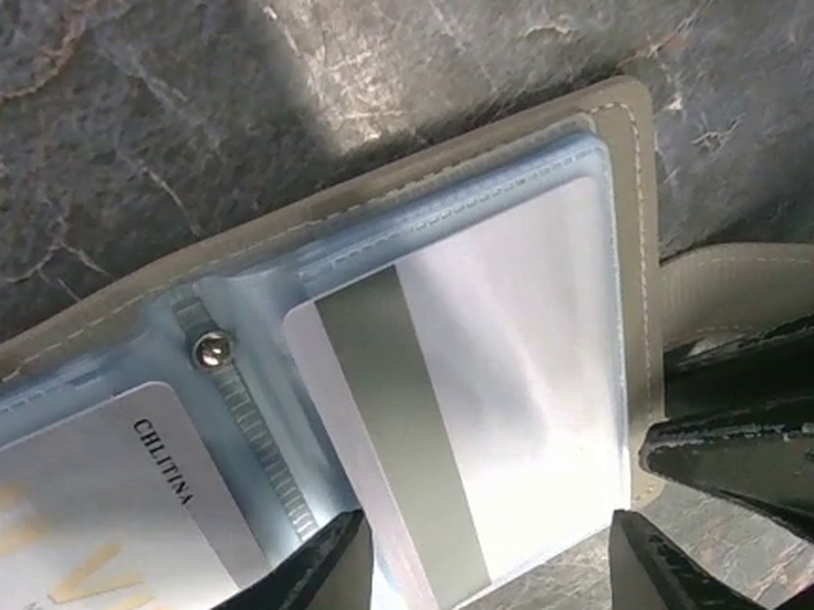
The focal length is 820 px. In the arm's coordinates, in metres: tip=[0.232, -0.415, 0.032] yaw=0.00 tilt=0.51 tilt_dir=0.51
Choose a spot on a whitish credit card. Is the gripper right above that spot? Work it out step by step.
Whitish credit card: pixel (19, 569)
Going straight down, the gripper lands at: (458, 480)
Gap right in the image ≈ -0.075 m
Gap up in the image ≈ 0.009 m, ignoring height (the point only appears below the landing spot because of the viewpoint)
Image right, in the arm's axes = (cos(yaw), sin(yaw)) = (cos(0.00), sin(0.00)) = (1.000, 0.000)
Image up, in the arm's axes = (-sin(yaw), cos(yaw)) = (0.000, 1.000)
Move = gap right × image right + gap up × image up = -0.075 × (1.000, 0.000) + 0.009 × (0.000, 1.000) = (-0.075, 0.009) m
New position = tip + move = (0.232, -0.415) + (-0.075, 0.009) = (0.157, -0.406) m
Length of the move = √((-0.075)² + 0.009²) = 0.076 m
Lined up (within 0.02 m)? 0.076 ≥ 0.02, so no
